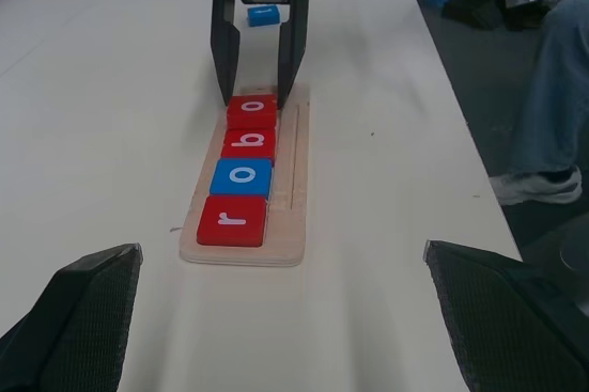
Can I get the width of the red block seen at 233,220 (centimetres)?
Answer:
3.2
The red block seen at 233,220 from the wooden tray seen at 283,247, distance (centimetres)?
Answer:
2.8
